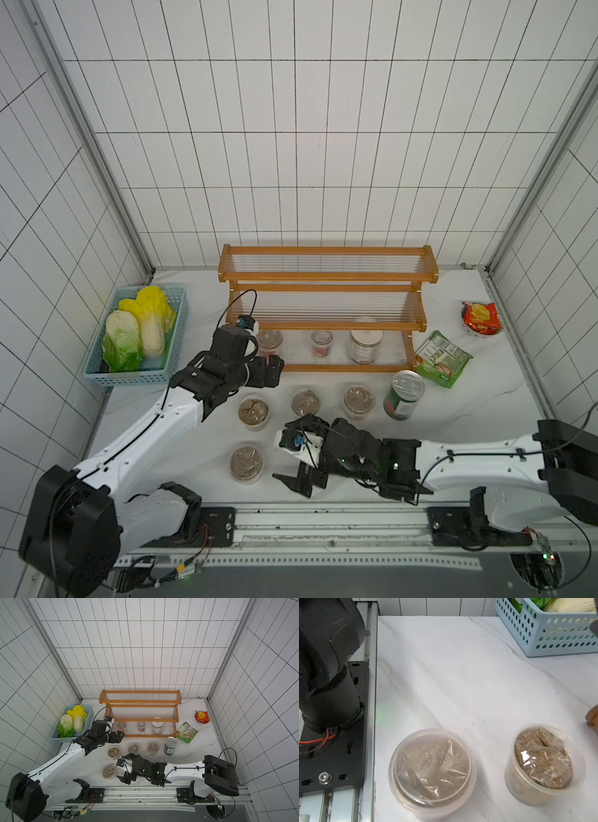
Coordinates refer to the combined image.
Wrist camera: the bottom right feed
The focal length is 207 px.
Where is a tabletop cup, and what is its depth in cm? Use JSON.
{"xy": [431, 773], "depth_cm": 18.6}
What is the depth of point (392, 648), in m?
0.384
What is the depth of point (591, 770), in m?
0.283
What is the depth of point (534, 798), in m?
0.223
